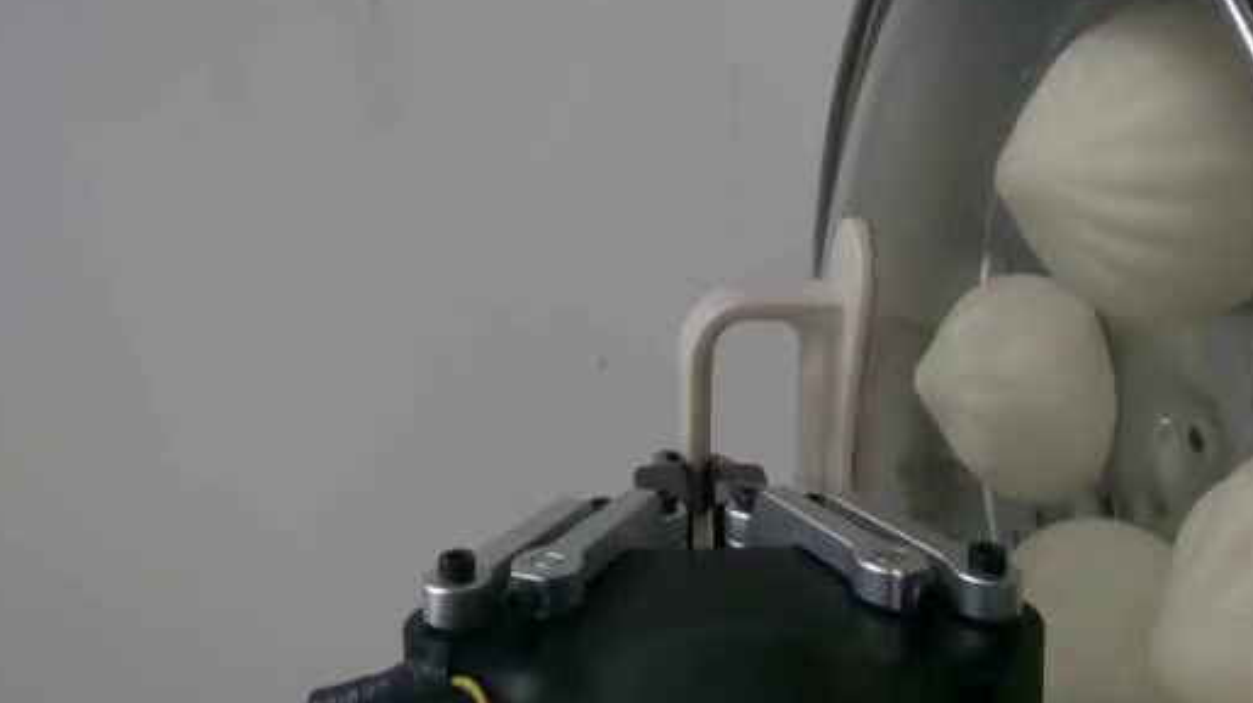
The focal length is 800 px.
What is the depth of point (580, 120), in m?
0.501
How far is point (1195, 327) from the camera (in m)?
0.210
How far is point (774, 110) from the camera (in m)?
0.499
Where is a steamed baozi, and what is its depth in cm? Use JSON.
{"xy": [1147, 159], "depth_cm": 17.8}
